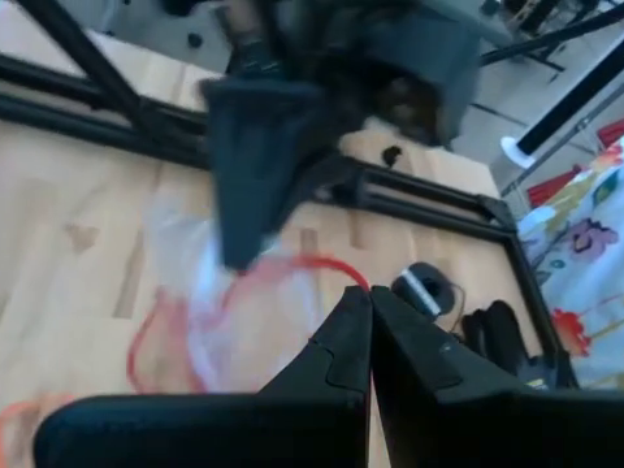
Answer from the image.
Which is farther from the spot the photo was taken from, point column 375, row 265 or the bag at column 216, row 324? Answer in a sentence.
In this photo, of point column 375, row 265 and the bag at column 216, row 324, the more distant one is point column 375, row 265.

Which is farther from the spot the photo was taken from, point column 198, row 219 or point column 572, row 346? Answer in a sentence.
In this photo, of point column 198, row 219 and point column 572, row 346, the more distant one is point column 572, row 346.

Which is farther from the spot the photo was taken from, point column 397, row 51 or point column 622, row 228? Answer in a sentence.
In this photo, of point column 397, row 51 and point column 622, row 228, the more distant one is point column 622, row 228.

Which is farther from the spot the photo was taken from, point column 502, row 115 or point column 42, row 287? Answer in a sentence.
In this photo, of point column 502, row 115 and point column 42, row 287, the more distant one is point column 502, row 115.

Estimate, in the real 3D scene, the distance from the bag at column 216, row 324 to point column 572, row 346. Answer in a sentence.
The actual distance between the bag at column 216, row 324 and point column 572, row 346 is close to 1308 millimeters.

